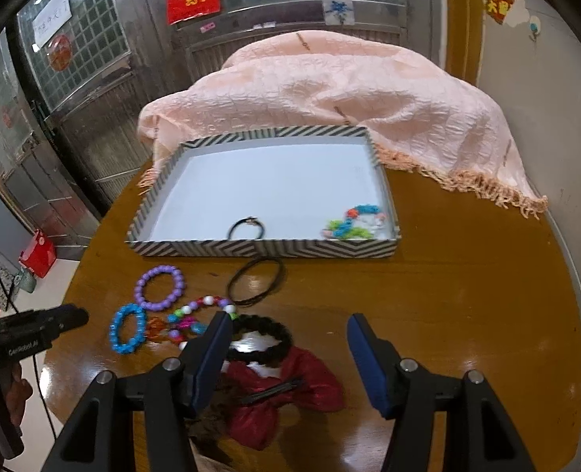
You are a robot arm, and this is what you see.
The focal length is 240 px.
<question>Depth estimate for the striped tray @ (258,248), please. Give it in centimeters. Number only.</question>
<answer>25.2</answer>
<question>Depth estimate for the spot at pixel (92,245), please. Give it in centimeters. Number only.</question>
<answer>33.5</answer>
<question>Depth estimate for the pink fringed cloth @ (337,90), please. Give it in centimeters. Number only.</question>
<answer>36.4</answer>
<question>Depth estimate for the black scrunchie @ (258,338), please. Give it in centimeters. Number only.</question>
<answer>21.4</answer>
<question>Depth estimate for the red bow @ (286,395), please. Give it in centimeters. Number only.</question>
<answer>16.5</answer>
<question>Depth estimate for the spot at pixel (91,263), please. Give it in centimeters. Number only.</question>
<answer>30.7</answer>
